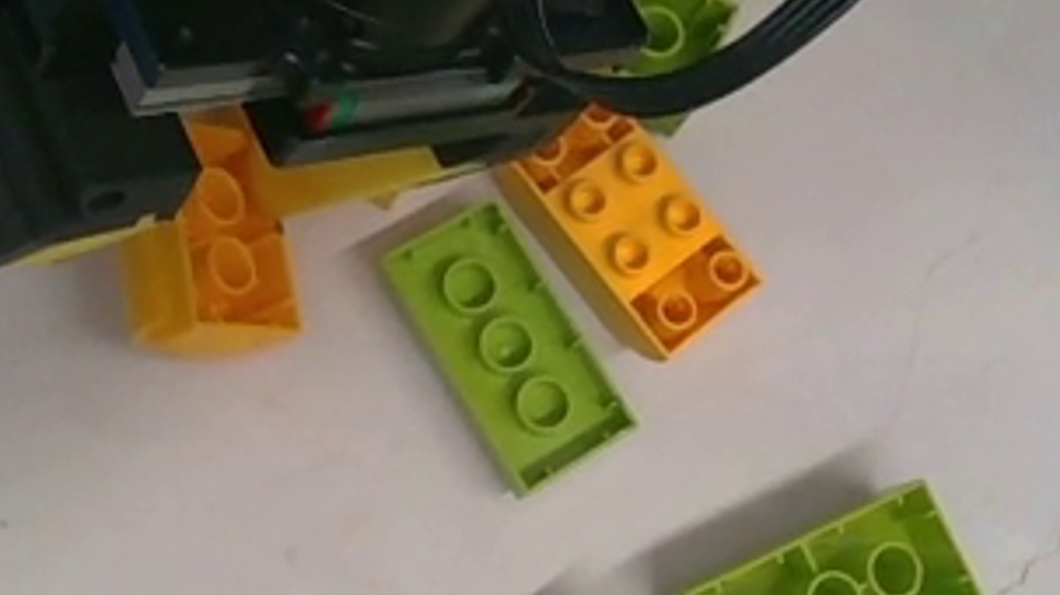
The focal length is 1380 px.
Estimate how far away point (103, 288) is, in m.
0.318
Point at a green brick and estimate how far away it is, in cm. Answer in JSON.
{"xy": [512, 341], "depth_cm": 31.8}
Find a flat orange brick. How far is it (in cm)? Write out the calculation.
Pixel: (627, 225)
Edges: (567, 278), (687, 181)
Apparent span = sqrt((687 - 567)^2 + (278 - 181)^2) = 154 px
Real span ≈ 3.6 cm
Depth = focal length * real span / apparent span = 1380 * 3.6 / 154 = 32.3 cm
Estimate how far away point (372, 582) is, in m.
0.310
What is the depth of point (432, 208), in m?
0.333
